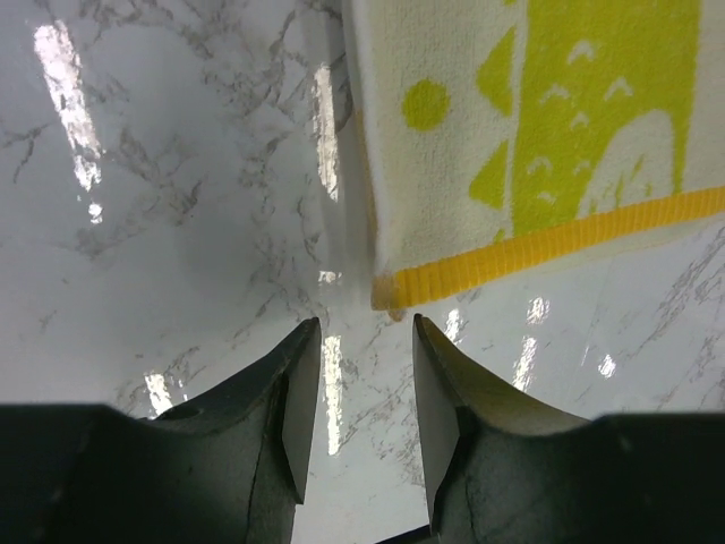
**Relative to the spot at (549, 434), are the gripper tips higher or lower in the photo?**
higher

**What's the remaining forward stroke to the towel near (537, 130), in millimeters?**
53

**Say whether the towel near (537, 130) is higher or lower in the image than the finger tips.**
higher

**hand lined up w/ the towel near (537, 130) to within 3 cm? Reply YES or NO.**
NO

